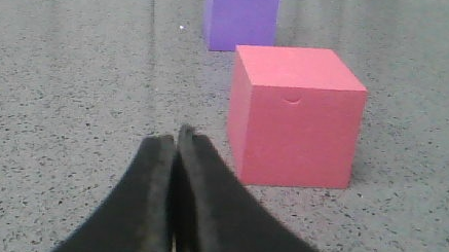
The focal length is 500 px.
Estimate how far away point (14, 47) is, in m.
0.449
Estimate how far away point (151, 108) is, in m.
0.353
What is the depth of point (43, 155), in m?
0.291
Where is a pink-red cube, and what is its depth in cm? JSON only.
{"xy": [298, 100], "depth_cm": 25.6}
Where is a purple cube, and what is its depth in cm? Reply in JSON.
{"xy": [240, 12], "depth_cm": 45.7}
